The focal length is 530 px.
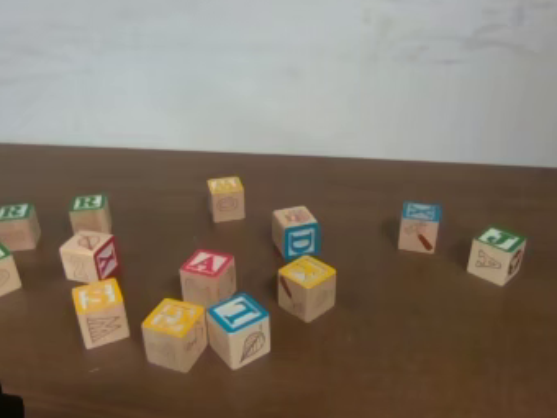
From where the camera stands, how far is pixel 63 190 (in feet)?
1.863

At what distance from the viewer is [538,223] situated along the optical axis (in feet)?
1.641

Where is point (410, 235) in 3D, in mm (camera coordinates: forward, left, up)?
(455, -112, -22)

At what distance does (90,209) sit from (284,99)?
0.261m

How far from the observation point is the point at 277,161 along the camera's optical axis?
629 millimetres

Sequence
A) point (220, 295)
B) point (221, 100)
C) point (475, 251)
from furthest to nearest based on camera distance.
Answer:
point (221, 100), point (475, 251), point (220, 295)

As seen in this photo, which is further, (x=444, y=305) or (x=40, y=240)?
(x=40, y=240)

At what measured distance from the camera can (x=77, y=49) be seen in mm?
620

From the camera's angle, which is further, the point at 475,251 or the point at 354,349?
the point at 475,251

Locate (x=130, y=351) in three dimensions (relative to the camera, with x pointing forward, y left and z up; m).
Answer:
(0.351, 0.099, -0.095)

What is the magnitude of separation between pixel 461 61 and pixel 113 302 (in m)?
0.434

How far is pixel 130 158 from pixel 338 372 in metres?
0.413

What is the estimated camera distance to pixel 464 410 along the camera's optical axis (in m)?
0.308

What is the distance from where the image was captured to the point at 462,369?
0.337 metres

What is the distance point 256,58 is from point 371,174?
0.600ft

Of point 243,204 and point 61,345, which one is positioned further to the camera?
point 243,204

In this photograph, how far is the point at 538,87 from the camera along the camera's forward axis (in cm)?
57.2

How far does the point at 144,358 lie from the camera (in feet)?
1.136

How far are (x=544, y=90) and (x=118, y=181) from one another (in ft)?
1.549

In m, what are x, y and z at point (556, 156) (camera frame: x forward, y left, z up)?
(0.606, -0.314, 0.059)

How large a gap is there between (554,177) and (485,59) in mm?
150

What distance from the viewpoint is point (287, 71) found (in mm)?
600

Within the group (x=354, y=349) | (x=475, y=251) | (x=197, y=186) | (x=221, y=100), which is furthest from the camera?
(x=221, y=100)
